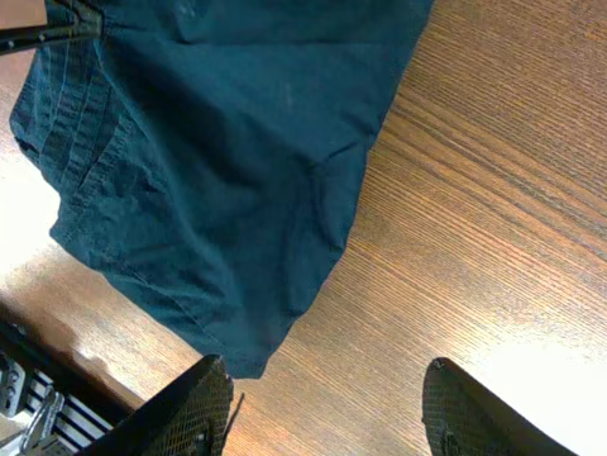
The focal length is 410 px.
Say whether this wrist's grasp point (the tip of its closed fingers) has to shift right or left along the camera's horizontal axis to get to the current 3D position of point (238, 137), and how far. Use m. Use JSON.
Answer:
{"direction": "left", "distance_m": 0.047}

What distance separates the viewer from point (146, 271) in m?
0.288

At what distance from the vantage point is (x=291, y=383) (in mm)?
320

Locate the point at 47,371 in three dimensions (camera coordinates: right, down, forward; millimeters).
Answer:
(-240, 135, 396)

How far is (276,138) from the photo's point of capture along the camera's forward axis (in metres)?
0.269

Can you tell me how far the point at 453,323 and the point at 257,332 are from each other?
0.132 m

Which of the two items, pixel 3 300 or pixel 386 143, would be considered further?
pixel 3 300

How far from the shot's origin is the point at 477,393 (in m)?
0.071

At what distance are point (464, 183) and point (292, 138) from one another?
0.112m

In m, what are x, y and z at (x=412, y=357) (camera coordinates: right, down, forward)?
(0.076, 0.090, 0.281)

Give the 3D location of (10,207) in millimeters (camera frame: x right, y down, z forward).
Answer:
(-272, -19, 393)

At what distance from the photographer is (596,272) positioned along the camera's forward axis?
0.754 feet

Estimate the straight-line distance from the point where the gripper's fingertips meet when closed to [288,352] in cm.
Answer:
23.0

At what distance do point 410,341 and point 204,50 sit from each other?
0.774 feet

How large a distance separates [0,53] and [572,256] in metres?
0.341

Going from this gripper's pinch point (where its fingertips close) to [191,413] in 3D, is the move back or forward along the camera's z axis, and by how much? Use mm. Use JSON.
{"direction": "back", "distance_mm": 21}

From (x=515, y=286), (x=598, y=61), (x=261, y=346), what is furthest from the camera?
(x=261, y=346)

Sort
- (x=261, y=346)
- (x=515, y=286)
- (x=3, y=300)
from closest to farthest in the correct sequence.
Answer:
(x=515, y=286) → (x=261, y=346) → (x=3, y=300)

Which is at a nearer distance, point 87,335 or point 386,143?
point 386,143

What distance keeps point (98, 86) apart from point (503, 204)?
10.98 inches

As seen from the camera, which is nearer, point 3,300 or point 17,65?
point 17,65

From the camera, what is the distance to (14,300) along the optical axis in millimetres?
418

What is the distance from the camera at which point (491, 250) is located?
24.9 centimetres

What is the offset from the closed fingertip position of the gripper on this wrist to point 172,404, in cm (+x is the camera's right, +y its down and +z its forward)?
(-2.7, -0.5, -2.5)

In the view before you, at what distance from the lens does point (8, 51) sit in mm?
230

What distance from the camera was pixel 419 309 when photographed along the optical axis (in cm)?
27.2

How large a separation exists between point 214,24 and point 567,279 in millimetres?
266
